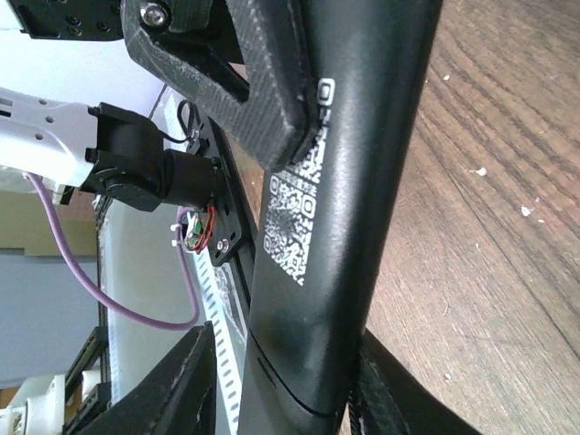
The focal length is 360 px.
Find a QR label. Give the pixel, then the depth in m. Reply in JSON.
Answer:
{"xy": [295, 227], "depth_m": 0.073}

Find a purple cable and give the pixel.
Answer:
(114, 304)

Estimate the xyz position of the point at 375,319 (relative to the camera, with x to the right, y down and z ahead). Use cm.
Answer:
(5.9, 7.1, 24.8)

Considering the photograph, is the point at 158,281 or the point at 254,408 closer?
the point at 254,408

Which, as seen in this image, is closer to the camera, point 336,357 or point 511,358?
point 336,357

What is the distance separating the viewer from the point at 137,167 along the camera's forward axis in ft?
1.141

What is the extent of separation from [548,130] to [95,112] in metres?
0.367

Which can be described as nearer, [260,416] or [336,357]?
[336,357]

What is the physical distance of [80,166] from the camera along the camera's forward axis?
1.059ft

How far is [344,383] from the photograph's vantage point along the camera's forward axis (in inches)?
2.64

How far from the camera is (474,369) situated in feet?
0.639

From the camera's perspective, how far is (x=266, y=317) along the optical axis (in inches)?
3.45

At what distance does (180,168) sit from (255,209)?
9.5cm

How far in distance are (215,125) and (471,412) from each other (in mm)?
404

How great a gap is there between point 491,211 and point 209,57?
0.571 ft

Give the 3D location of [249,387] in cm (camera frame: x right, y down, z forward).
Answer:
(-1.1, 4.7, 9.8)

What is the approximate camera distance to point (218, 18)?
10.2cm

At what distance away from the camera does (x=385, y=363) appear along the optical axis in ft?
0.227

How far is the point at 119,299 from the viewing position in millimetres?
682
